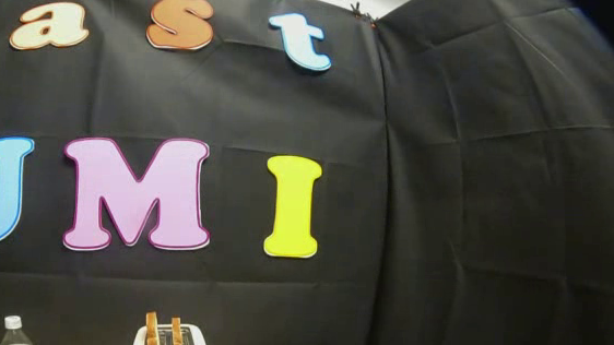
Which lies at the greater depth: pixel (274,329) or pixel (362,90)?
pixel (362,90)
Does pixel (310,332) lie farther from the camera than pixel (91,227)? True or false?
True
Estimate depth: pixel (95,225). (Unit: cm)
68.0
Depth reading at pixel (287,205), in cm?
92.4
What's the camera depth reading for pixel (219,91), in cm?
90.1
What is the Euclidean distance between pixel (362,90) and pixel (287,205), in cm?
52.7
